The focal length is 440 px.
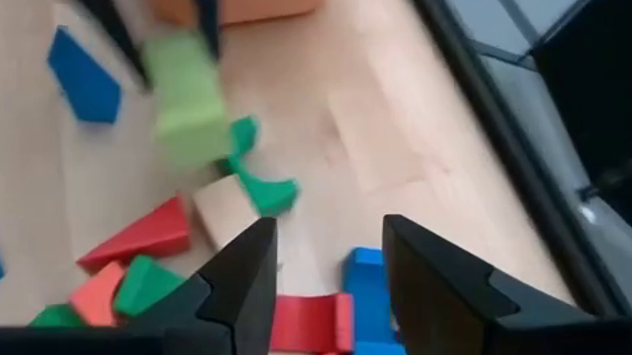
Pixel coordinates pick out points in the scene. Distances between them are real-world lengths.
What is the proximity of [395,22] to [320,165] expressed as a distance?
16.4 cm

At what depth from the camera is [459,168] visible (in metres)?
0.327

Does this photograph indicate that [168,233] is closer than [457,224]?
Yes

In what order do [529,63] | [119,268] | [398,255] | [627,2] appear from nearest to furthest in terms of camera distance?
[398,255] → [119,268] → [627,2] → [529,63]

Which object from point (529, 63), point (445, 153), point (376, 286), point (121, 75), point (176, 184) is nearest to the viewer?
point (376, 286)

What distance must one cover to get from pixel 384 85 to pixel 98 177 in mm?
223

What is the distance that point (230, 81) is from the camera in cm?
32.1

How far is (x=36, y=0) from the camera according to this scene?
0.317 m

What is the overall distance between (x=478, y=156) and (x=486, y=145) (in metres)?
0.013

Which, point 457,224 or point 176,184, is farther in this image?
point 457,224

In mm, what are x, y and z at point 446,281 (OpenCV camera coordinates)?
(21, 17, 73)

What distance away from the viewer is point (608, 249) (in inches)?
51.00

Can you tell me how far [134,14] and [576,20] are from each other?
1433mm

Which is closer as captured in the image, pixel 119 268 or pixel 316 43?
pixel 119 268

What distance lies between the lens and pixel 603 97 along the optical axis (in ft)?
4.239

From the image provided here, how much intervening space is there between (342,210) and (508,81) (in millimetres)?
1424

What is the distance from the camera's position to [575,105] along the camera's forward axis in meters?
1.383

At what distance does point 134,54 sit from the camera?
18.6 cm

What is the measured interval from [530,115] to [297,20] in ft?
4.330

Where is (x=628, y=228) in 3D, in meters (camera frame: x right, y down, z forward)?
(0.923, 0.149, 1.344)

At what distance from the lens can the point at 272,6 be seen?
0.324 m

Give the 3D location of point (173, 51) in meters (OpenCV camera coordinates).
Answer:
(-0.068, -0.060, 0.198)

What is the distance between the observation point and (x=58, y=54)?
237 millimetres
